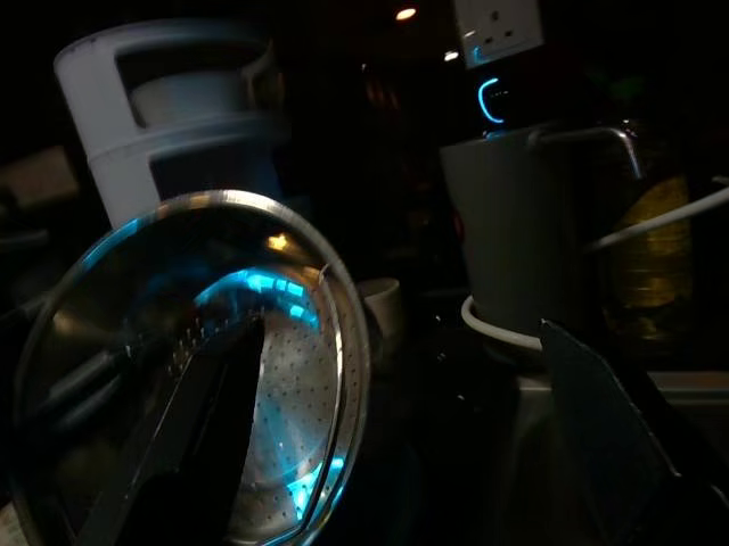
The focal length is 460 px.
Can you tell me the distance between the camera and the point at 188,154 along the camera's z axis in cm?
45.8

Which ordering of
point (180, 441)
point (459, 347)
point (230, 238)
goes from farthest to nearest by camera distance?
point (459, 347), point (230, 238), point (180, 441)

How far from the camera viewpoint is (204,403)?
0.237 ft

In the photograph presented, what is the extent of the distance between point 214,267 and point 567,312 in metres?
0.350

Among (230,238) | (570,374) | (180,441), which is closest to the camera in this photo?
(180,441)

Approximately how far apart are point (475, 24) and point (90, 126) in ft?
1.362

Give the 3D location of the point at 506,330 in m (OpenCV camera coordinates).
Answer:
(0.143, 0.067, 0.467)

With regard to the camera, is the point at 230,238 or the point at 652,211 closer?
the point at 230,238

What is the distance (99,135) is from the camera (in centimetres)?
45.4

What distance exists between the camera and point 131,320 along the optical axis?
10.48 inches

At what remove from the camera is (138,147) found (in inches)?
17.44

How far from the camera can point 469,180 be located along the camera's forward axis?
1.464ft

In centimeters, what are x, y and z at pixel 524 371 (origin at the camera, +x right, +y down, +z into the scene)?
(16.7, 11.3, 48.4)

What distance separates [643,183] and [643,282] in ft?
0.329

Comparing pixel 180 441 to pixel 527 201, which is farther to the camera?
pixel 527 201

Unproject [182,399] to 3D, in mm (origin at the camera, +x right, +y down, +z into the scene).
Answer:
(-29, 22, 73)

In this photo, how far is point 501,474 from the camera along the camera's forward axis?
0.369m

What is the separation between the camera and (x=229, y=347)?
0.086 metres

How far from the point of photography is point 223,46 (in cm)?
48.6

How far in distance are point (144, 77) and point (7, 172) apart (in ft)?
1.935

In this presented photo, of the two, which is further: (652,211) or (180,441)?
(652,211)

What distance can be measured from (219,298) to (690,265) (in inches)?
17.28

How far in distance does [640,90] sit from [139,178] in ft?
1.625
